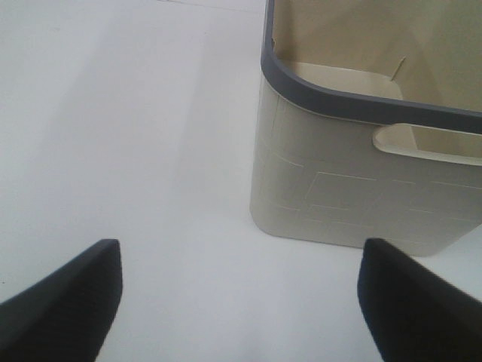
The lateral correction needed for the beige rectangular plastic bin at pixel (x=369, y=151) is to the right.
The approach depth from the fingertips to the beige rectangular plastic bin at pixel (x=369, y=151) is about 14.7 cm.
